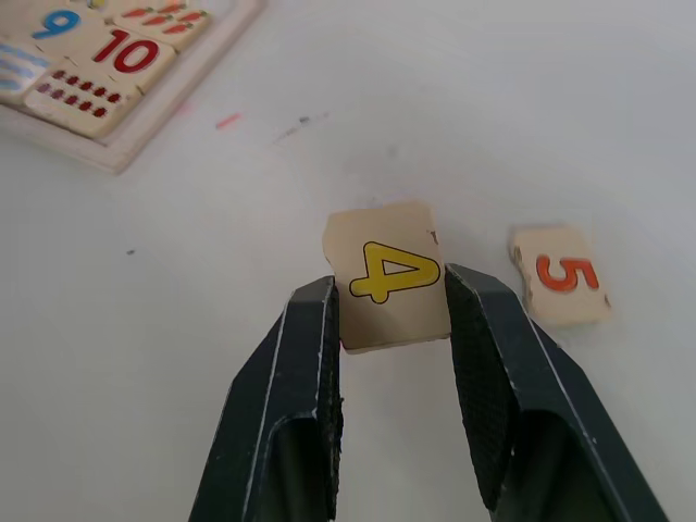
Question: how far away is the point at (604, 314) from the camera in this shot
Measure in centimeters.
Answer: About 13.9cm.

Question: Which sits closer to the camera, the point at (363, 255) or the point at (136, 148), in this frame?
Answer: The point at (363, 255).

Question: The point at (426, 218) or the point at (500, 300): which one is farther away from the camera?
Answer: The point at (426, 218).

Question: distance camera the point at (165, 20)
Measure in centimeters.
Answer: About 19.0cm.

